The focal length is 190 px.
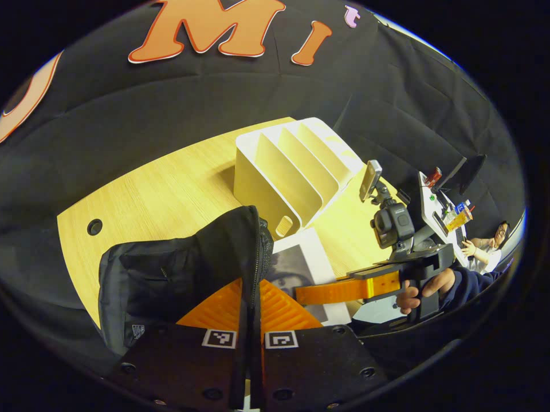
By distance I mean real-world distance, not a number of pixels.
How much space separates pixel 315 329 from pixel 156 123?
59.3 centimetres

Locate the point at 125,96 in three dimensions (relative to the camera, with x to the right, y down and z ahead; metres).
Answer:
(-0.332, -0.303, 0.242)

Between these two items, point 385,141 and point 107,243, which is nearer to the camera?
point 107,243

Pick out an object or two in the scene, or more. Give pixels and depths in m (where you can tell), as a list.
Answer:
- schoolbag (181, 268): 0.312 m
- loose printed sheet (307, 268)

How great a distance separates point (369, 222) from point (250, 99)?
0.663 metres

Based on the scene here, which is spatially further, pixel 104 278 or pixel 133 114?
pixel 133 114

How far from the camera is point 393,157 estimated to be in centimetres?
105.6

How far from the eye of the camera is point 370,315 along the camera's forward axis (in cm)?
104.1

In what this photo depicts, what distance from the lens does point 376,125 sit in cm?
94.6

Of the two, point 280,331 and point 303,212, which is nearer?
point 280,331

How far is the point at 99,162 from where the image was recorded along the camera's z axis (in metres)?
0.330

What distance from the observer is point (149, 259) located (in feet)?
0.976

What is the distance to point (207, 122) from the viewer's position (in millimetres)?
552

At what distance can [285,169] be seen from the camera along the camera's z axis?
0.430 metres

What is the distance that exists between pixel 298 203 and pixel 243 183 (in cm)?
15.4

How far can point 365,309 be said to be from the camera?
1061 mm

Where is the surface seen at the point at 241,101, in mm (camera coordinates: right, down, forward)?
(-105, -429, 553)

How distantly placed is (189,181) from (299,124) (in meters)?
0.400
